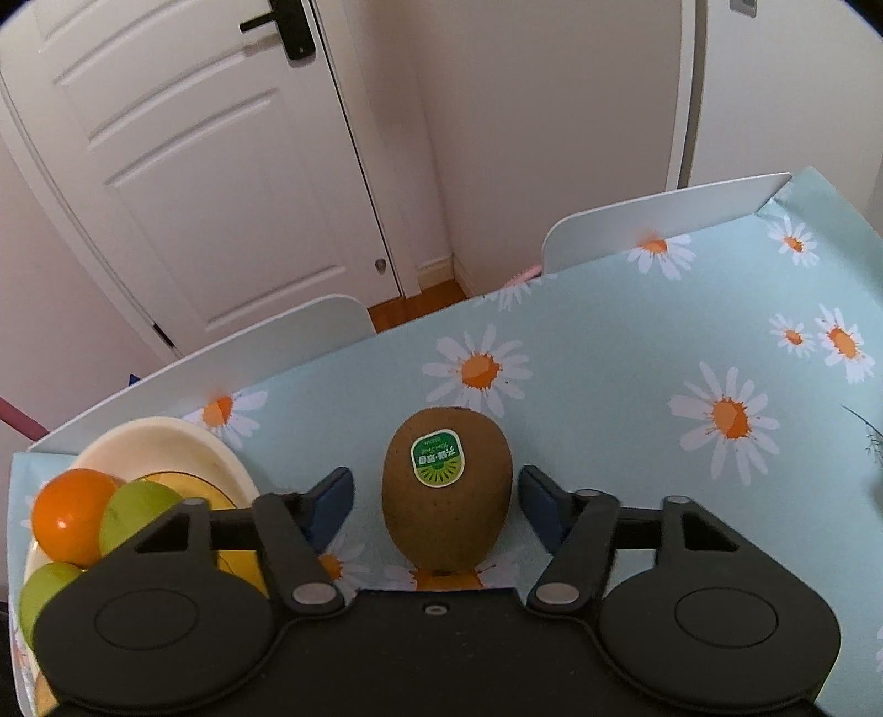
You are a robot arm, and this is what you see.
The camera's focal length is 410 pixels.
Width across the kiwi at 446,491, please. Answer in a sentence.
It's about 4.6 centimeters across.

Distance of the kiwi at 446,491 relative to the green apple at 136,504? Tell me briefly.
Best guess: 12.5 centimeters.

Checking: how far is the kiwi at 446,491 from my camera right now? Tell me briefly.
Roughly 13.4 centimeters.

